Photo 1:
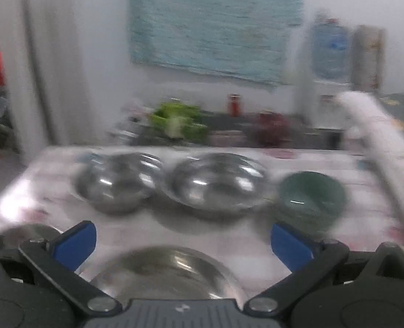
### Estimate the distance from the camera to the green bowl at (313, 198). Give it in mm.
About 406 millimetres

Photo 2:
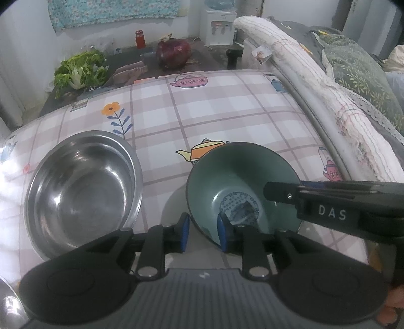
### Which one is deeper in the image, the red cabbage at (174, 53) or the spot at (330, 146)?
The red cabbage at (174, 53)

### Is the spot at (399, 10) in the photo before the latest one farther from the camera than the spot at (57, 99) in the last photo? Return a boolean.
True

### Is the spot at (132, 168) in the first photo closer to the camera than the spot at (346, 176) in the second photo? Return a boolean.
False

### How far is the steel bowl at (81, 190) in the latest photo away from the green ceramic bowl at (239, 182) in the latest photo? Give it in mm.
About 201 millimetres

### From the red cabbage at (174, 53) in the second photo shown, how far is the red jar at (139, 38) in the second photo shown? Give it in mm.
About 1395 millimetres

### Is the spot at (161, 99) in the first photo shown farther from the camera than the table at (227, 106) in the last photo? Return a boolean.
True

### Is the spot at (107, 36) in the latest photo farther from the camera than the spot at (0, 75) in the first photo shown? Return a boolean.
False

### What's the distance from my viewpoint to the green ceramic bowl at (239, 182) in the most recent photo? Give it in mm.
About 202 millimetres

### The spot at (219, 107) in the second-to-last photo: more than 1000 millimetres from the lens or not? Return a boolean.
True

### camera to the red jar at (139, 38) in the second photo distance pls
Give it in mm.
About 1325 millimetres

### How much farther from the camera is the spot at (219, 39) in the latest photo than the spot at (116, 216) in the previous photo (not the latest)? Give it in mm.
976 millimetres

